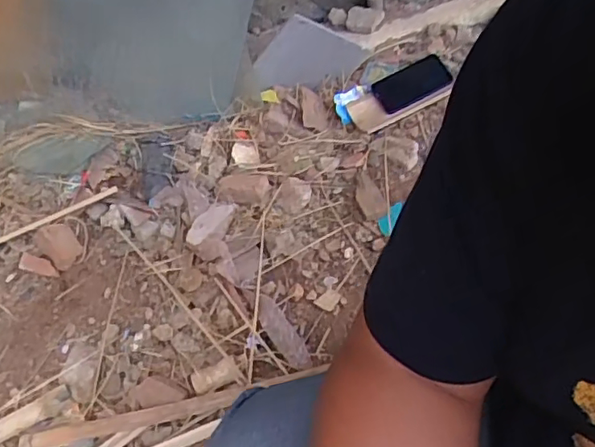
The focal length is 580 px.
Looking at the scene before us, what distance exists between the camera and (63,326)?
943 millimetres

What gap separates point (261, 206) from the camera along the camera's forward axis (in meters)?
0.99

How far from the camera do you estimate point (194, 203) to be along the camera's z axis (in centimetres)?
102.2

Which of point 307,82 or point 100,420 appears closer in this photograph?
point 100,420

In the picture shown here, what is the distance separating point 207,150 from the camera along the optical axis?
1075mm

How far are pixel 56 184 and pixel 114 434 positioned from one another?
1.491 ft

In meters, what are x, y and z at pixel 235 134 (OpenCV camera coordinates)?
(-0.118, -0.168, 1.094)

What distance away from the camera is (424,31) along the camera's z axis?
1130mm

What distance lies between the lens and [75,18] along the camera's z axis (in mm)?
1066

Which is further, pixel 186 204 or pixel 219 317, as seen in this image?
pixel 186 204

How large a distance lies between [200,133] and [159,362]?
43.3 centimetres

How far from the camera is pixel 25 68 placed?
3.512ft

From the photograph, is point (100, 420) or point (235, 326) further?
point (235, 326)

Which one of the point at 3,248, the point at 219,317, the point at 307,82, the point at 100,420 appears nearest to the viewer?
the point at 100,420

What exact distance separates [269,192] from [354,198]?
147 mm

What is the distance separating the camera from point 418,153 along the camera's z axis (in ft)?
3.37

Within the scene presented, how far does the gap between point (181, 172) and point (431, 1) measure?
60.2 cm

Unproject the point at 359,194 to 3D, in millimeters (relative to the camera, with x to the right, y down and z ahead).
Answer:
(106, -50, 994)

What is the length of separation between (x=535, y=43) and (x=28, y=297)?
91.6 cm

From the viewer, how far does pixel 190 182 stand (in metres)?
1.06

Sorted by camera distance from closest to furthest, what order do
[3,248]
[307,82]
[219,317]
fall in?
[219,317]
[3,248]
[307,82]

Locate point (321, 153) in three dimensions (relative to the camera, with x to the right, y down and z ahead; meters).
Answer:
(0.043, -0.125, 1.038)

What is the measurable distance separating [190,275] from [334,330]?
9.60 inches
